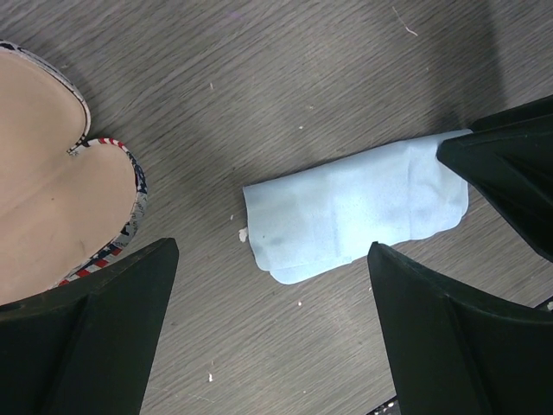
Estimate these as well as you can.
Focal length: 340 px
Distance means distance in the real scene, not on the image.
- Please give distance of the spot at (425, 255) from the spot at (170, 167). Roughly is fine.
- That's roughly 7in.
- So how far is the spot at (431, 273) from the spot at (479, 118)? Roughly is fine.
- 6in
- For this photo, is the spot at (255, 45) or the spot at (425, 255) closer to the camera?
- The spot at (255, 45).
